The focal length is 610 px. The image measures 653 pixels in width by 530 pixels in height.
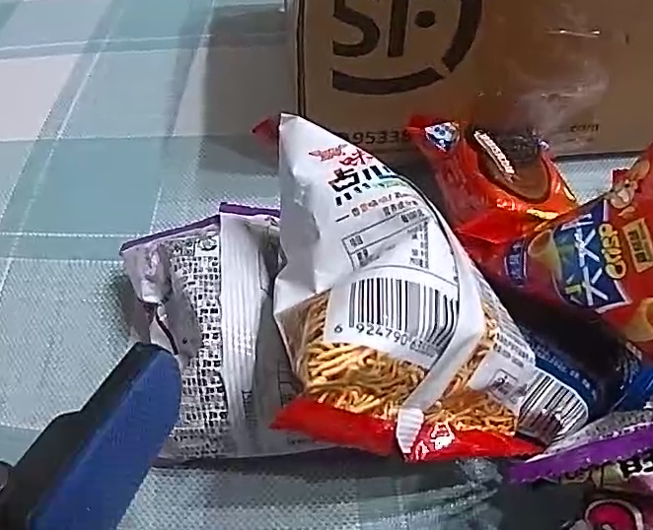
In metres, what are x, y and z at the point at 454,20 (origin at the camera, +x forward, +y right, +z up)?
(0.201, 0.044, 0.087)

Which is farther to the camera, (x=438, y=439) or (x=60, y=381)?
(x=60, y=381)

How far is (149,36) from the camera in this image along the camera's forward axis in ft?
1.107

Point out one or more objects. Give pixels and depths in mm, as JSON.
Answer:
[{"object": "open cardboard box", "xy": [508, 31], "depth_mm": 204}, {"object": "white noodle-snack bag", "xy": [391, 305], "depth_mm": 130}, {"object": "red cone-crisp bag", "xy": [607, 268], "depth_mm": 156}, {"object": "worktop", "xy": [54, 108], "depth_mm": 297}]

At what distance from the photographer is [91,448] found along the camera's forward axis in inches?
3.26

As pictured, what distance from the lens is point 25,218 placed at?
0.250 m

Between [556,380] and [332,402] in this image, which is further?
[556,380]

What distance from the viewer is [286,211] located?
16.8 cm

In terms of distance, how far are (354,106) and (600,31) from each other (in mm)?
102

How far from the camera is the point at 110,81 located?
0.311 meters

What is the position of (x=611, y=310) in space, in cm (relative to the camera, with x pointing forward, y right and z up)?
(15.4, 7.7, -1.4)

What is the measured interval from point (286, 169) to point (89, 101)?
18.6cm

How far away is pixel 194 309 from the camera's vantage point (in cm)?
17.1

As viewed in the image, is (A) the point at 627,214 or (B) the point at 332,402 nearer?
(B) the point at 332,402

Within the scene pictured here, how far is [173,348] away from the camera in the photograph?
18.5 cm

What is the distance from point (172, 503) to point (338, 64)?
16.3 cm

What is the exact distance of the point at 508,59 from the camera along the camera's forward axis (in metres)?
0.215

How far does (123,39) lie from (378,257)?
273mm
